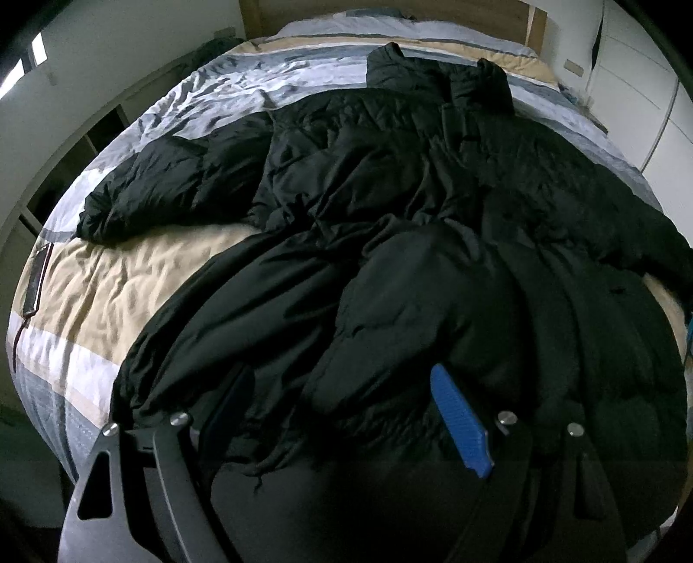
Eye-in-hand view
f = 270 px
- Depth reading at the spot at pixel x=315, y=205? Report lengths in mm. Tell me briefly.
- The spot at pixel x=315, y=205 is at a depth of 193 millimeters.
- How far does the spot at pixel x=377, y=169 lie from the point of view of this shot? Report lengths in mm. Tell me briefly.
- Seen from the camera, the spot at pixel x=377, y=169 lies at a depth of 198 millimeters.
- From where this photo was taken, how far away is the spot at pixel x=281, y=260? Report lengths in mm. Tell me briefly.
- The distance from the camera to the spot at pixel x=281, y=260 is 165 millimeters.
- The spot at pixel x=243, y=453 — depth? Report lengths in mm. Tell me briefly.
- Seen from the camera, the spot at pixel x=243, y=453 lies at a depth of 109 millimeters.
